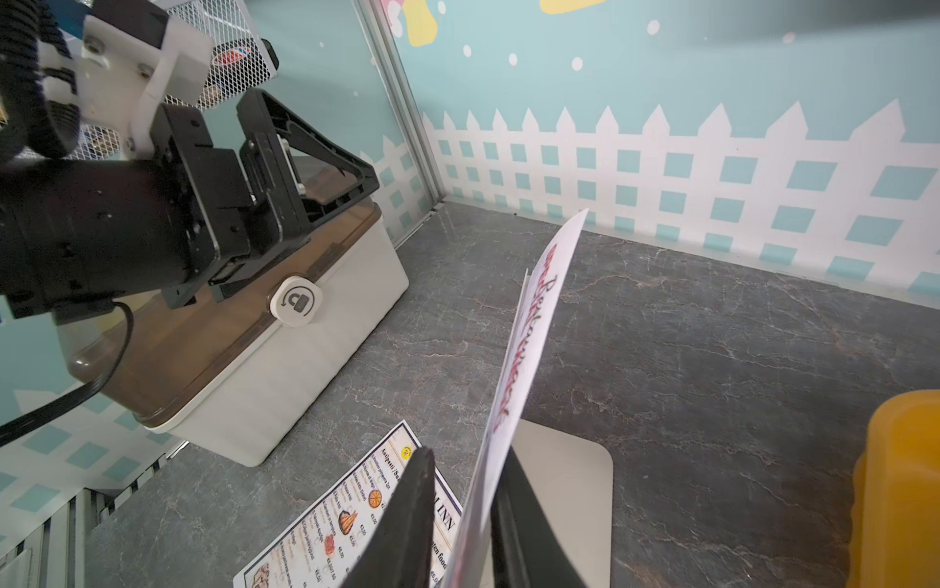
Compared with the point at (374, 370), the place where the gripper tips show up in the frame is lower.
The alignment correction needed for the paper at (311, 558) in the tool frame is 14.6 cm left and 27.1 cm down.
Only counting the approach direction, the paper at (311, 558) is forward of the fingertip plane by 10.9 cm.
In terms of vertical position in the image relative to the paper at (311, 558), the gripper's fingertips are further up.
